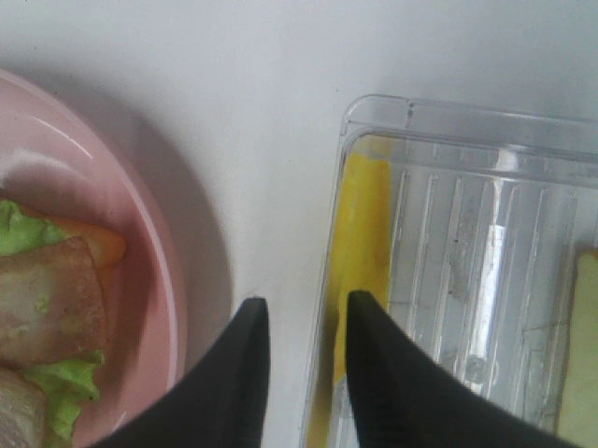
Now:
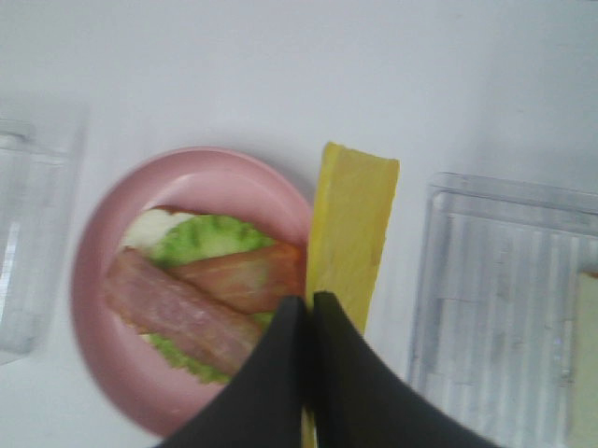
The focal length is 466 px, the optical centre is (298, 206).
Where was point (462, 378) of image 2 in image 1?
hidden
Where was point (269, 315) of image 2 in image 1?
[68, 365]
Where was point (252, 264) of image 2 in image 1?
[25, 278]
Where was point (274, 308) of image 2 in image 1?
[72, 355]
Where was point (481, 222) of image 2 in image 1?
[428, 176]
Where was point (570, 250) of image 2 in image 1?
[564, 217]
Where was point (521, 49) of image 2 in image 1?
out of view
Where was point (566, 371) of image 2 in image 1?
[549, 402]
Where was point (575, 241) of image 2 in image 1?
[572, 202]
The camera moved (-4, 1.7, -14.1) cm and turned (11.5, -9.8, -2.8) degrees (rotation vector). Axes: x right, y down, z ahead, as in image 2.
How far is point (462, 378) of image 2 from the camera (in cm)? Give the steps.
Same point in image 1: hidden, so can't triangulate
Estimated depth ≈ 30.7 cm
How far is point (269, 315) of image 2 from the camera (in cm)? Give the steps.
Same point in image 1: (68, 365)
Lens distortion: small
With the camera's turn undone = (68, 365) rotated by (-11.5, 9.8, 2.8) degrees = (135, 452)
Shift in y = 452 − 315 = 137 px
Pixels from centre = 452 − 206 = 246 px
Depth = (focal length × move down − pixels from centre × move ahead) / shift = (466 × 1.7 − 246 × (-14.1)) / 137 = (792.2 − (-3468.6)) / 137 = 4260.8 / 137 = 31.1 cm
